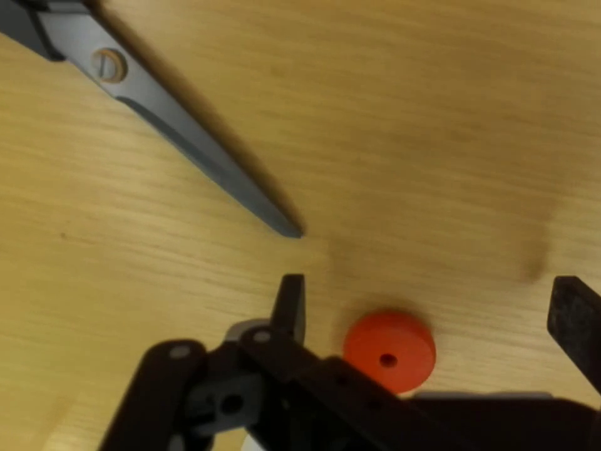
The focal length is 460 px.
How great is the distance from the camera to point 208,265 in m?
0.185

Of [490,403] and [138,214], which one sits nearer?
[490,403]

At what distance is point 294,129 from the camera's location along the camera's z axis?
15.4cm

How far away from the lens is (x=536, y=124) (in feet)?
0.457

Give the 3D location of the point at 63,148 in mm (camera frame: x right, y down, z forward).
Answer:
(-84, -28, 173)

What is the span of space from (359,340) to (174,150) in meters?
0.099

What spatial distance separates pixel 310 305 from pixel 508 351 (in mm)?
83

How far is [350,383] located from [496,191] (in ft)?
0.308

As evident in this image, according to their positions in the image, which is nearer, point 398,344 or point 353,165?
point 353,165

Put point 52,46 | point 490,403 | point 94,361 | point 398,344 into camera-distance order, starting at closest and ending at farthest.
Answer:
point 490,403
point 52,46
point 398,344
point 94,361

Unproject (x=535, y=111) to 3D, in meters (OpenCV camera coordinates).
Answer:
(0.073, -0.036, 0.138)

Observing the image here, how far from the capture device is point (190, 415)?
101 mm

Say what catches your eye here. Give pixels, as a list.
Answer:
- orange ring (396, 339)

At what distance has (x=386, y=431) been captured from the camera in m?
0.076

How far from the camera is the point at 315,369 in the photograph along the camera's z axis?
0.095 metres

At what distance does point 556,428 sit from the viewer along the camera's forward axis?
0.083 meters

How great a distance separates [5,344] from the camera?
0.224 m

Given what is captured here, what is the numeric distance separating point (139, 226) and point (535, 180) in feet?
0.476
